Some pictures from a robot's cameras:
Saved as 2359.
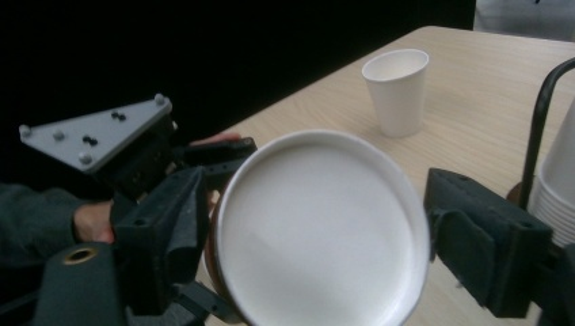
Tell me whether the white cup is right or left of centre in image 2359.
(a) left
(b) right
b
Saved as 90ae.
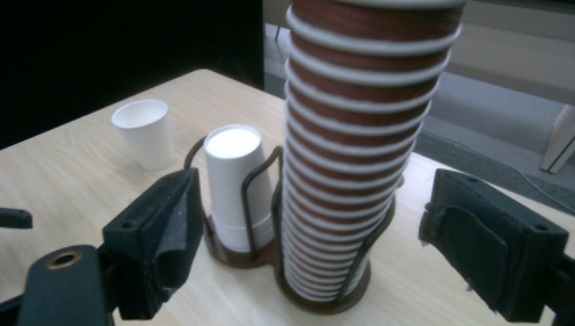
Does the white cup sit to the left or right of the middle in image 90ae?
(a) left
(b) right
a
